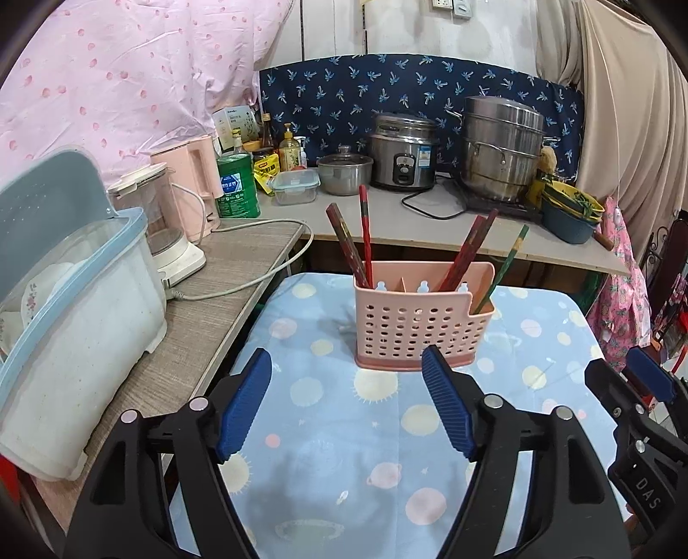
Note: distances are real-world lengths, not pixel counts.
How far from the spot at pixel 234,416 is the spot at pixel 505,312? It comes to 50.7 cm.
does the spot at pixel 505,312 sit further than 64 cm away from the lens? no
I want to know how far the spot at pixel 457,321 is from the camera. The spot at pixel 457,321 sits about 30.7 cm away.
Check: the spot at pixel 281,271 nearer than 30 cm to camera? no
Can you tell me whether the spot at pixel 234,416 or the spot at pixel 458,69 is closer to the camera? I'd say the spot at pixel 234,416.
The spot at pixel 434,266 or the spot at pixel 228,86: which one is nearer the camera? The closer one is the spot at pixel 434,266.
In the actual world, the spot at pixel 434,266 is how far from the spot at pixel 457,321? The distance is about 7.7 cm.
